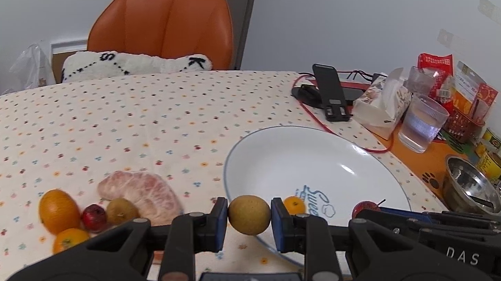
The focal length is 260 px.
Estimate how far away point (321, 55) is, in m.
1.20
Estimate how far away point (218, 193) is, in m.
0.26
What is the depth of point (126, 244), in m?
0.07
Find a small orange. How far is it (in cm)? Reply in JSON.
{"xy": [72, 237], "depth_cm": 14.7}
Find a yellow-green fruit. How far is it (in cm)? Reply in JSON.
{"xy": [248, 211], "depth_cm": 14.1}
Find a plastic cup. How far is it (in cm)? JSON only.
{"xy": [426, 115], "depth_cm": 39.8}
